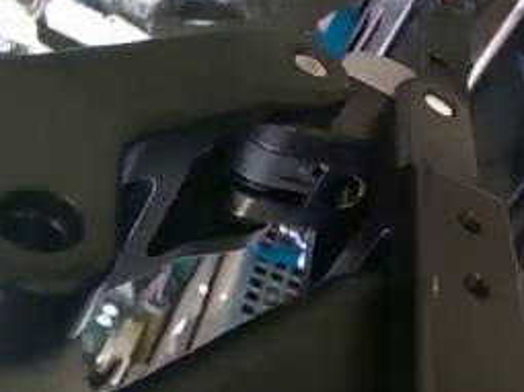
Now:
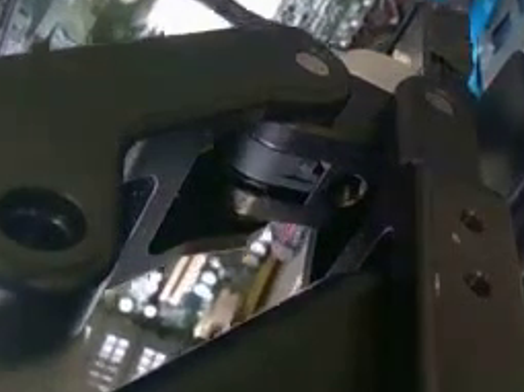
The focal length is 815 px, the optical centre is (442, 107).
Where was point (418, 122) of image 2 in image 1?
on the gripper
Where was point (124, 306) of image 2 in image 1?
hidden
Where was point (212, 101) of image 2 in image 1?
on the gripper
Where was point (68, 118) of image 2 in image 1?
on the gripper
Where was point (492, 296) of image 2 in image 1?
on the gripper
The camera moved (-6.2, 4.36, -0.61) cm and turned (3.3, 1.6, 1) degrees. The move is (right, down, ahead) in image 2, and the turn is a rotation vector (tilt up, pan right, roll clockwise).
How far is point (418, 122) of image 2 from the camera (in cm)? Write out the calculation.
In image 1: it moves with the camera, so can't triangulate
Estimated depth ≈ 10.8 cm
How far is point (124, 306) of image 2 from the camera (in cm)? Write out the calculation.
In image 1: hidden, so can't triangulate
Estimated depth ≈ 41.7 cm
